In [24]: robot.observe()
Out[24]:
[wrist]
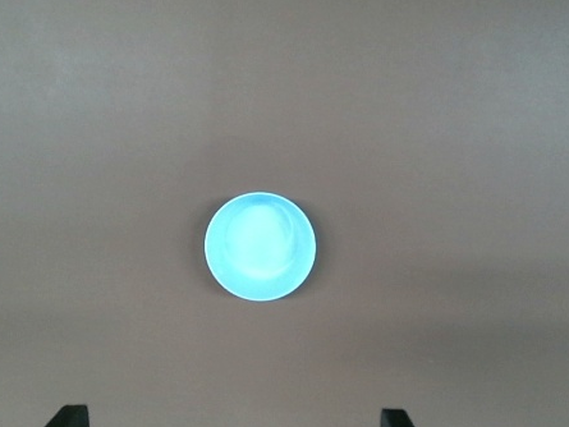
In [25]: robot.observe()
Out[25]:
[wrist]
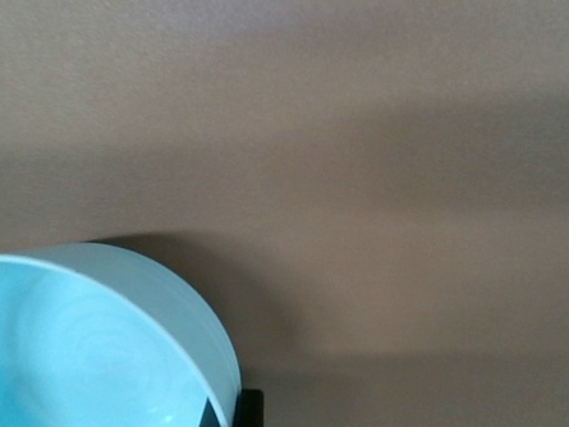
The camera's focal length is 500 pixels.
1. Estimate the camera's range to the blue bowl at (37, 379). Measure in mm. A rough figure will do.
around 180 millimeters
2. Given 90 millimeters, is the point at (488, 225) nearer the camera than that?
no
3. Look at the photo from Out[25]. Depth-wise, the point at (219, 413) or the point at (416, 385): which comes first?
the point at (219, 413)
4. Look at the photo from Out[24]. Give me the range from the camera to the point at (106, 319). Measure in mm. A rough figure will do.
around 590 millimeters
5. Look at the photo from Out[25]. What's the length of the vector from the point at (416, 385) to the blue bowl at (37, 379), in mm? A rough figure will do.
around 139 millimeters
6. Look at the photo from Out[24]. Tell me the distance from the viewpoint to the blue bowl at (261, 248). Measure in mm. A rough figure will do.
around 578 millimeters
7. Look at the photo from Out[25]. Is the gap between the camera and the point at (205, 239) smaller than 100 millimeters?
no
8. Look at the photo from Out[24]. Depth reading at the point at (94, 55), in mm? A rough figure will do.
around 549 millimeters
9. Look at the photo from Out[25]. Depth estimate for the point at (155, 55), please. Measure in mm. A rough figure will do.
around 149 millimeters
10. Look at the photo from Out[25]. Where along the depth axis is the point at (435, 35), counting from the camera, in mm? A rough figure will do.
around 137 millimeters
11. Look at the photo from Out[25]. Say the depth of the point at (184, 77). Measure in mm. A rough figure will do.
around 149 millimeters
